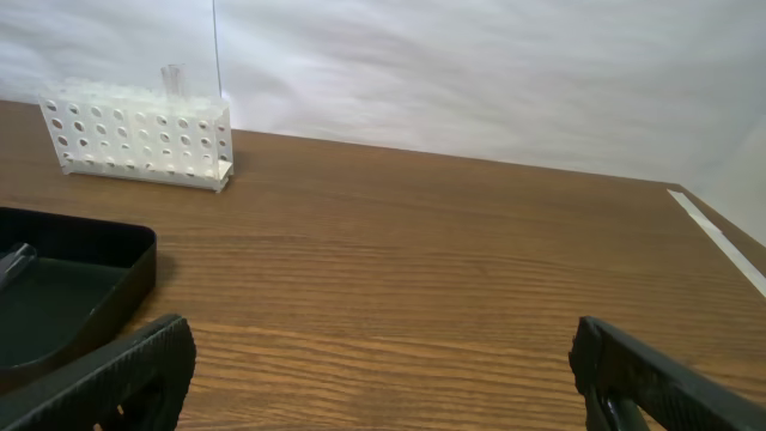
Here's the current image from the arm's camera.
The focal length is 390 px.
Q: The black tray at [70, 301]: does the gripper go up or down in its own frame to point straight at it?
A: down
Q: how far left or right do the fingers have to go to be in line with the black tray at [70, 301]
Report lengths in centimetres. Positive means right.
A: -24.0
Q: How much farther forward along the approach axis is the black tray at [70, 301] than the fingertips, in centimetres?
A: 15.4
